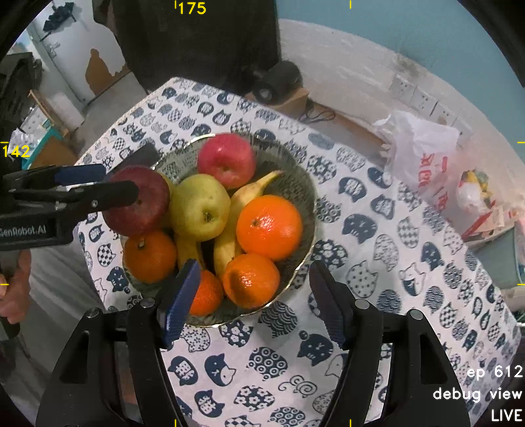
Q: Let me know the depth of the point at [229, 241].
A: 210 mm
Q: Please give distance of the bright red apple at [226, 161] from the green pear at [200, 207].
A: 77 mm
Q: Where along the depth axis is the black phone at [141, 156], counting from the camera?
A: 334 mm
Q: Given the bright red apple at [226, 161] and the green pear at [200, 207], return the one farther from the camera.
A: The bright red apple
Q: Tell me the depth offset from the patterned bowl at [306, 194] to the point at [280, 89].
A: 455 mm
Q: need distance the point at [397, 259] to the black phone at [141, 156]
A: 440 mm
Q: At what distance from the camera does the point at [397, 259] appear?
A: 190 mm
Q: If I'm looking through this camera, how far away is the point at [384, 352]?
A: 157 mm
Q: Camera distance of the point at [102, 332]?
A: 52 mm
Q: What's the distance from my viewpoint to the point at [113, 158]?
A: 346 mm
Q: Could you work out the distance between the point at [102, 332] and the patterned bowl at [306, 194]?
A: 202 mm
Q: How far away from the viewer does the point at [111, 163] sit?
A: 341 mm
